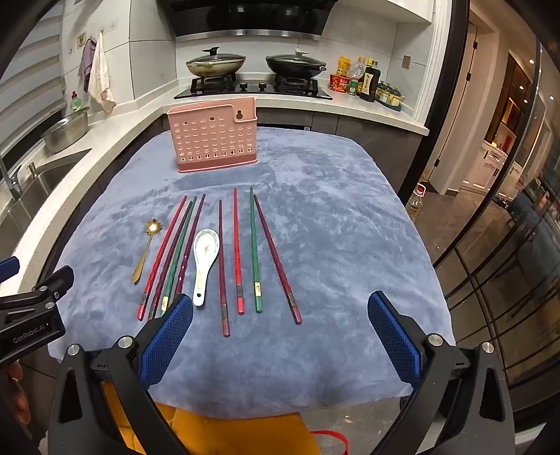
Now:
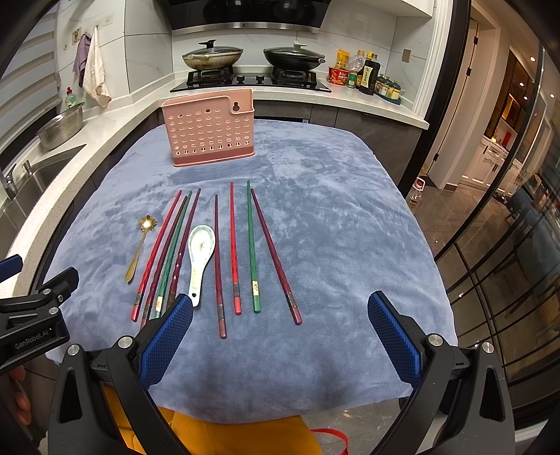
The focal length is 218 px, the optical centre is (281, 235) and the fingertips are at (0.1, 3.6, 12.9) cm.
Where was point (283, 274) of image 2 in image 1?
[284, 276]
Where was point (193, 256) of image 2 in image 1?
[198, 258]
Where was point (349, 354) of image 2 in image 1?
[348, 352]
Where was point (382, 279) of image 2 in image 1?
[379, 282]
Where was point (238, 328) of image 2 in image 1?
[241, 327]
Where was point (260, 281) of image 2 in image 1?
[262, 283]
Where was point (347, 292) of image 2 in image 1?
[345, 293]
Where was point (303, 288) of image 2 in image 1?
[303, 290]
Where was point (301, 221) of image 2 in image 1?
[301, 226]
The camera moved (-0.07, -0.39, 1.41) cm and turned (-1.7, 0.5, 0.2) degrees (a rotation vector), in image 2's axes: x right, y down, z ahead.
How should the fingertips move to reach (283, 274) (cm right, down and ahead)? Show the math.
Match in image 1: (284, 276)
Lens distortion: small
Without the rotation = (284, 276) rotated by (1.7, -0.5, -0.2) degrees = (282, 269)
Disparity in y = 269 - 274 = -5 px, too small to triangulate
Depth ≈ 27.2 cm
Right of the camera = (x - centre x) * depth / focal length = (283 - 281) * 27.2 / 218 = 0.2 cm
Down from the camera = (y - centre y) * depth / focal length = (274 - 235) * 27.2 / 218 = 4.9 cm
Offset = (right, down, depth) - fingertips = (0.2, 4.9, 27.2) - (0.1, 3.6, 12.9) = (0.1, 1.3, 14.3) cm
Between the fingers? no
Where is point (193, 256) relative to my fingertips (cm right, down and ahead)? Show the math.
Match in image 1: (198, 258)
Lens distortion: small
Without the rotation = (198, 258) rotated by (1.7, -0.5, -0.2) degrees = (196, 252)
Disparity in y = 252 - 256 = -4 px, too small to triangulate
Depth ≈ 27.5 cm
Right of the camera ≈ -11.8 cm
Down from the camera ≈ 2.8 cm
Offset = (right, down, depth) - fingertips = (-11.8, 2.8, 27.5) - (0.1, 3.6, 12.9) = (-11.9, -0.8, 14.6) cm
Between the fingers? no
